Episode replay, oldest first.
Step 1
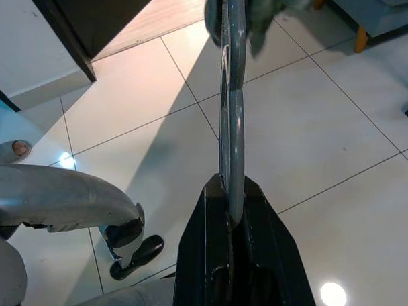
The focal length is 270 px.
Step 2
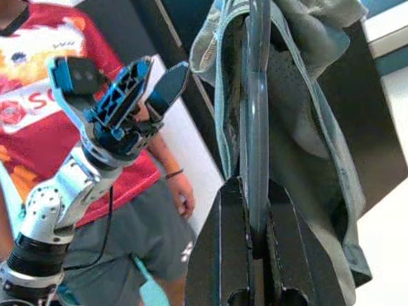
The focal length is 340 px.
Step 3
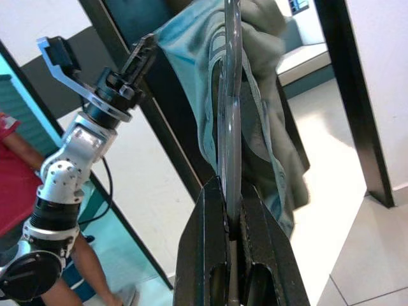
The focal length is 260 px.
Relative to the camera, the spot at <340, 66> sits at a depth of 0.918 metres.
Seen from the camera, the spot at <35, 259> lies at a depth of 0.312 metres.
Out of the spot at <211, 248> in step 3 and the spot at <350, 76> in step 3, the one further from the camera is the spot at <350, 76> in step 3.
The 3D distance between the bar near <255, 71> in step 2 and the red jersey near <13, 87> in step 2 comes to 0.907 metres.
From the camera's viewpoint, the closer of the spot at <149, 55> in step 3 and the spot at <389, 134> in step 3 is the spot at <149, 55> in step 3.
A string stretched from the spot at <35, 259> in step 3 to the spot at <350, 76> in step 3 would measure 1.019 metres.
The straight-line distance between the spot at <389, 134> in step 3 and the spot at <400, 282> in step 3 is 0.492 metres.
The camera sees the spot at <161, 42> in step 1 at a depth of 1.230 metres.
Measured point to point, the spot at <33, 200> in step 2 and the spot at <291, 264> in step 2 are 0.358 metres apart.
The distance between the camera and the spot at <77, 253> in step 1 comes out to 0.867 metres.
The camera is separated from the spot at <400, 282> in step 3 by 0.825 metres.
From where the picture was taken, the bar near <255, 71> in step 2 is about 0.084 metres away.
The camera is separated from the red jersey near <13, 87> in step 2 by 0.839 metres.
